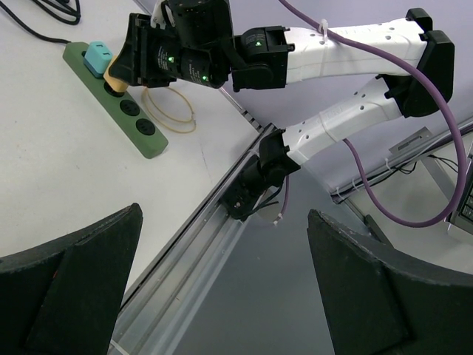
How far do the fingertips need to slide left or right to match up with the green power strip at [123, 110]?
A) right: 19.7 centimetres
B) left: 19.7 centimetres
B
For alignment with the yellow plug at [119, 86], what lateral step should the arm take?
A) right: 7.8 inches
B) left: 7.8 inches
B
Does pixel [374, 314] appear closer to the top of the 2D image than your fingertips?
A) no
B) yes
A
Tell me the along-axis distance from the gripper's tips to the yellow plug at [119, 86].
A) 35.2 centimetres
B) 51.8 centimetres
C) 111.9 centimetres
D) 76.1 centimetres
A
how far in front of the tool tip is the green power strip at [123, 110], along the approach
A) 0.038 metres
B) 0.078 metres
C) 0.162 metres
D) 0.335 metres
D
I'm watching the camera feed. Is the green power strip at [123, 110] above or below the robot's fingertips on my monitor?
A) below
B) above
B
